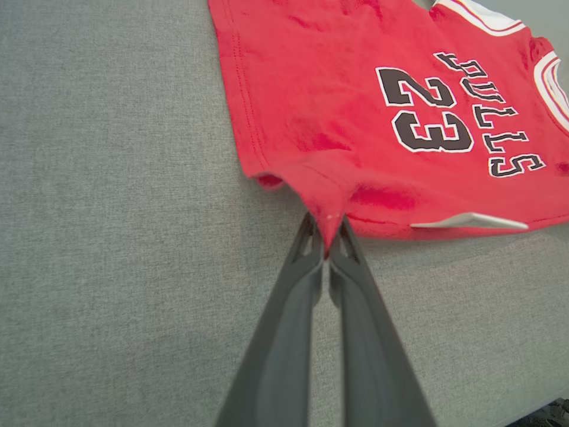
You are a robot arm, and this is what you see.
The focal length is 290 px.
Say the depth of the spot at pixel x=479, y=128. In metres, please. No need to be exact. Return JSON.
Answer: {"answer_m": 0.26}
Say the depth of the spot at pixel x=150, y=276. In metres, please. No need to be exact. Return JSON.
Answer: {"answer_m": 0.18}
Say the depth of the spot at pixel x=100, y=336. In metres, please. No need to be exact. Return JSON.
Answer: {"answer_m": 0.17}
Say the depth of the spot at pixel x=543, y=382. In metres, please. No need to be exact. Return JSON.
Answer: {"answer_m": 0.21}
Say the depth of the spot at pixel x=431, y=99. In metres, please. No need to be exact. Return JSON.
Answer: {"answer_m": 0.26}
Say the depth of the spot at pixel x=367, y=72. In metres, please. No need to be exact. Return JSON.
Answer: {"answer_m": 0.25}
